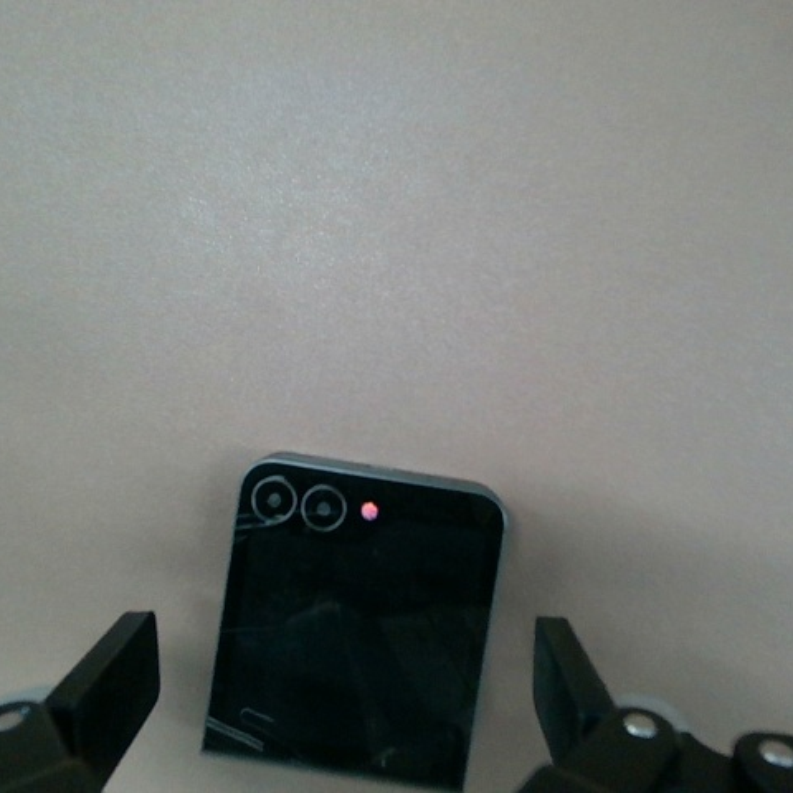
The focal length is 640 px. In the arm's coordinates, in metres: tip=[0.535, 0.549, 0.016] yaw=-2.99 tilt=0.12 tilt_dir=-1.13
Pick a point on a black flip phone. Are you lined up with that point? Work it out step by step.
Black flip phone: at (359, 593)
Spot straight below the gripper: (353, 625)
Offset right in the picture ≈ 0.002 m
Offset up in the picture ≈ 0.008 m
Picture right, in the arm's axes = (cos(yaw), sin(yaw)) = (cos(-2.99), sin(-2.99)) = (-0.989, -0.151)
Picture up, in the arm's axes = (-sin(yaw), cos(yaw)) = (0.151, -0.989)
Move = offset right · picture right + offset up · picture up = 0.002 · (-0.989, -0.151) + 0.008 · (0.151, -0.989) = (-0.001, -0.008) m
Target = tip + move = (0.535, 0.549) + (-0.001, -0.008) = (0.534, 0.541) m
Distance to move = √((-0.001)² + (-0.008)²) = 0.008 m
Lined up (within 0.02 m)? 0.008 < 0.02, so yes
